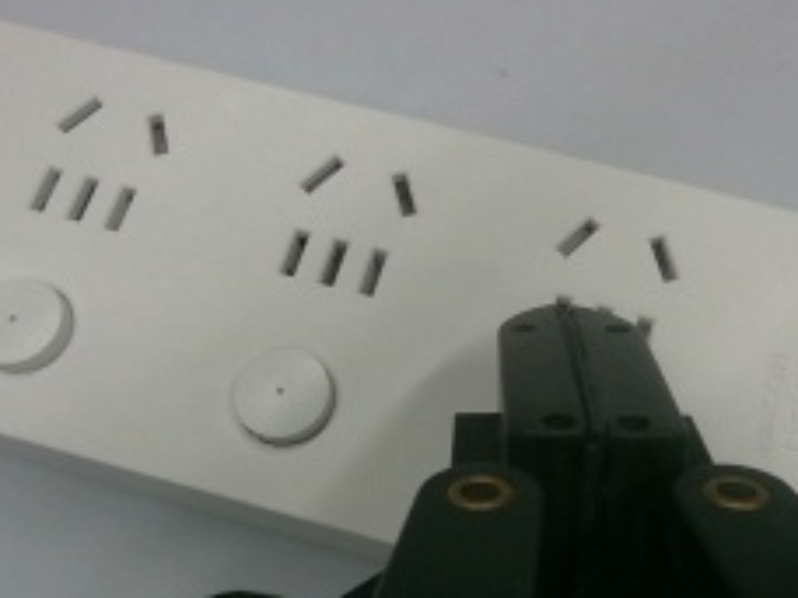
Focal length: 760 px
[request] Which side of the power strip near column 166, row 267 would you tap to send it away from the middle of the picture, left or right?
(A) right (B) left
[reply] (A)
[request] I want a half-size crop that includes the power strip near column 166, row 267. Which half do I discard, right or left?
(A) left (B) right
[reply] (B)
